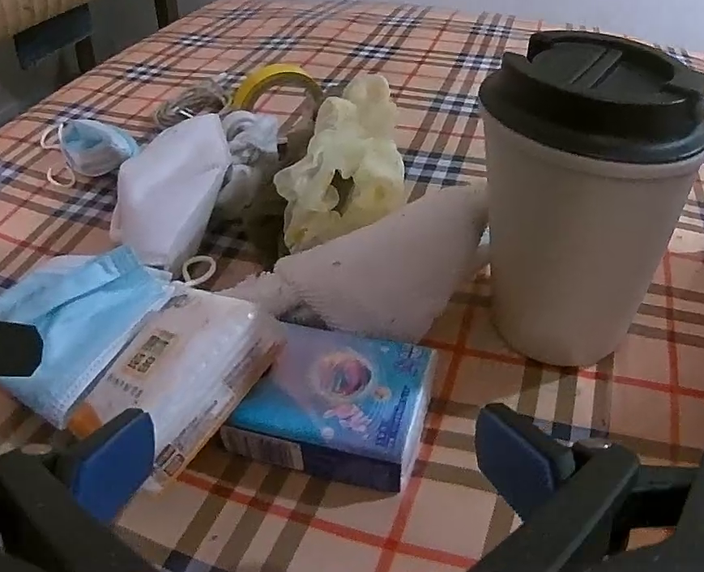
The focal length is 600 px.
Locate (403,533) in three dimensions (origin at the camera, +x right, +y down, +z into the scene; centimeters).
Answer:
(1.8, 8.4, 19.4)

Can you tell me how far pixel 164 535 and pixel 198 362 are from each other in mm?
64

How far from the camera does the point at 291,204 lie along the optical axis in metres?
0.285

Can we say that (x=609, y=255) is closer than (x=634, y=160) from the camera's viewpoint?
No

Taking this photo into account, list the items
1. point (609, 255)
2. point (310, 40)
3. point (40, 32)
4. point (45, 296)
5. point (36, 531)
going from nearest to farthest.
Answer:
1. point (36, 531)
2. point (609, 255)
3. point (45, 296)
4. point (310, 40)
5. point (40, 32)

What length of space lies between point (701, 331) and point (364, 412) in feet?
0.575

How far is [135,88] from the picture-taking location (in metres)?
0.503

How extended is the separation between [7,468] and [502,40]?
1.954ft

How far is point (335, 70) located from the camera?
0.509 m

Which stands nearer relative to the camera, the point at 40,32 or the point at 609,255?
the point at 609,255

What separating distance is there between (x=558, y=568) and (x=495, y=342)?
204 millimetres

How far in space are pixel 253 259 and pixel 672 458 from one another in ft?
0.740

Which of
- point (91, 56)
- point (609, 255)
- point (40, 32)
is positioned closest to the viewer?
point (609, 255)

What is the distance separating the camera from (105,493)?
9.9 centimetres

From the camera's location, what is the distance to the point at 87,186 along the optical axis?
0.382 m

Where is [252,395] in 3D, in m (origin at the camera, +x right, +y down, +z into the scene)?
(-0.035, 0.039, 0.210)

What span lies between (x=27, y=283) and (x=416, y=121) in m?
0.290

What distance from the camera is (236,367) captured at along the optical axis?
20.3 centimetres

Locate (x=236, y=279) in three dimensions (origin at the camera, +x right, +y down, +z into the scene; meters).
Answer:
(-0.059, -0.003, 0.307)

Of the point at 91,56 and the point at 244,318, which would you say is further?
the point at 91,56

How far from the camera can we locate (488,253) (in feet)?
0.835

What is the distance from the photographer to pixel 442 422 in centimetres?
23.1

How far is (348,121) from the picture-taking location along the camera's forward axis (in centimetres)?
28.8
